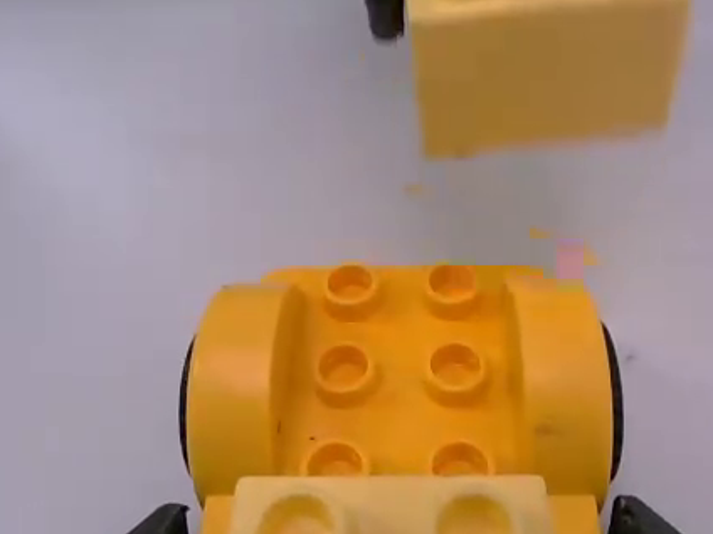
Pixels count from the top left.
Going by depth from the camera, is the spot at pixel (x=644, y=511) the nearer one relative to the spot at pixel (x=648, y=497)?
Yes.
depth check: the spot at pixel (x=453, y=271) vs the spot at pixel (x=523, y=27), which is farther
The spot at pixel (x=453, y=271).
Straight-line distance, the spot at pixel (x=648, y=497) to the spot at pixel (x=523, y=27)?
0.074 m.
Estimate how far from the lens the spot at pixel (x=646, y=444) is.
0.106 m.
Which of these is closer to the viewer: the spot at pixel (x=177, y=61) or the spot at pixel (x=427, y=403)?
The spot at pixel (x=427, y=403).
Tell me how far it is between the spot at pixel (x=644, y=511) and the spot at pixel (x=427, y=403).
0.031 m.
